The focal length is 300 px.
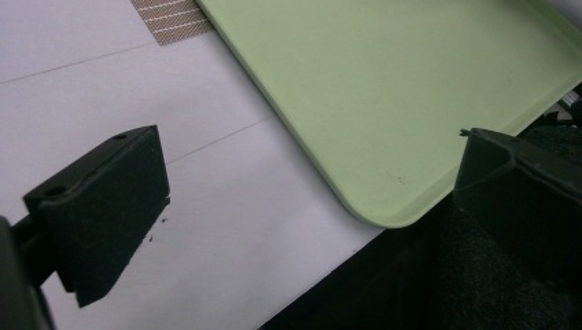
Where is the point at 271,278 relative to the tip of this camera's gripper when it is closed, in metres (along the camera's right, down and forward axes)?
(-0.016, 0.067, 0.058)

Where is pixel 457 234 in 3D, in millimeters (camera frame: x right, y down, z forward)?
(137, 57, 243)

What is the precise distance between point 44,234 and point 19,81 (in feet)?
0.595

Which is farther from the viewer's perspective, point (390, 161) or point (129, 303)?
point (390, 161)

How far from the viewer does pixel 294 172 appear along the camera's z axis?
198 mm

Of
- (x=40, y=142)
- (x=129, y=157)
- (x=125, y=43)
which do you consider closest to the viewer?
(x=129, y=157)

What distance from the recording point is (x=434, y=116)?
0.247 metres

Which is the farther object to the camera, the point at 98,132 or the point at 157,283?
the point at 98,132

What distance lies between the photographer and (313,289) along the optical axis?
0.184 metres

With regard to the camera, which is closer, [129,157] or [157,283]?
[129,157]

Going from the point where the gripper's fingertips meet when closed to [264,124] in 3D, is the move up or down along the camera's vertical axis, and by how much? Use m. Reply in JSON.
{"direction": "up", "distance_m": 0.024}

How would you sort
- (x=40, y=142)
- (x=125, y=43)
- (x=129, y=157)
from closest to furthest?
(x=129, y=157), (x=40, y=142), (x=125, y=43)

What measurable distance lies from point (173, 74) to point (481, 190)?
198 mm

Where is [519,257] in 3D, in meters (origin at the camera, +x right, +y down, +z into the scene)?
(0.051, 0.021, 0.066)

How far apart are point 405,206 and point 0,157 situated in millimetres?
240

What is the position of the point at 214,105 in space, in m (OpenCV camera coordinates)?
(-0.053, -0.041, 0.205)

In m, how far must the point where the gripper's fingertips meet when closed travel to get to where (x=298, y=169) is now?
0.092

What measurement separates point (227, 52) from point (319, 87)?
0.247 feet

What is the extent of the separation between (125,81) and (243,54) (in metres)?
0.082

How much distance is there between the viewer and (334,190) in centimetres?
19.3

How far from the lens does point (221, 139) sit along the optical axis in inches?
7.68

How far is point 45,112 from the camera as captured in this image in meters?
0.175

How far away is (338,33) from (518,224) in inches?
9.24

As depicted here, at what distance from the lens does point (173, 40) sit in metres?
0.220

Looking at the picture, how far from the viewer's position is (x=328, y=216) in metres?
0.190

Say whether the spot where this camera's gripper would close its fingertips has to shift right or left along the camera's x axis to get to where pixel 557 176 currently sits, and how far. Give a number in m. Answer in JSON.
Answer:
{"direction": "right", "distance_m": 0.049}

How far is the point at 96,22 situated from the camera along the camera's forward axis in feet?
0.690
